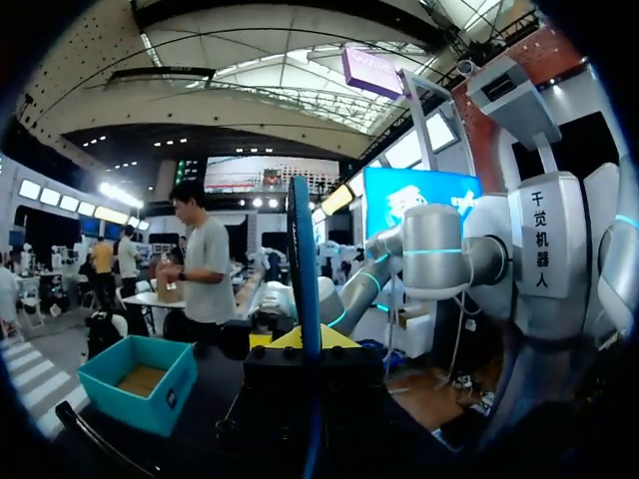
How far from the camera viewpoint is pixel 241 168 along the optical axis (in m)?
6.397

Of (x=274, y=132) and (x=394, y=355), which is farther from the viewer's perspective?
(x=274, y=132)

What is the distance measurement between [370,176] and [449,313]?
1408 millimetres

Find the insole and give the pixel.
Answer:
[301, 263]

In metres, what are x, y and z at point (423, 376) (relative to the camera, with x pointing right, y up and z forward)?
(1.020, -1.273, 1.554)

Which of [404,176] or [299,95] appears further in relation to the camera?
[299,95]

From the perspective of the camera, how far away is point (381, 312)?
12.580 ft

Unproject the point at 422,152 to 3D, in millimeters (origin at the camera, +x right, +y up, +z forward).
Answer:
(1033, 908, 1753)

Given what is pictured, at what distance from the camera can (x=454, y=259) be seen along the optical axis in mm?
317

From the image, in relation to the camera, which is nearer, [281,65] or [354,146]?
[281,65]

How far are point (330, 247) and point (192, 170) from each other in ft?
19.416

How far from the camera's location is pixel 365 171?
1386 mm

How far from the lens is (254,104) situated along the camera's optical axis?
16.206ft

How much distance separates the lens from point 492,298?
0.408m

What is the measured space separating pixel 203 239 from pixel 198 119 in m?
5.561

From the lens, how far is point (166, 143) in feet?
15.968

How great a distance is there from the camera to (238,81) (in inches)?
175.43

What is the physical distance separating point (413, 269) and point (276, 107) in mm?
6428
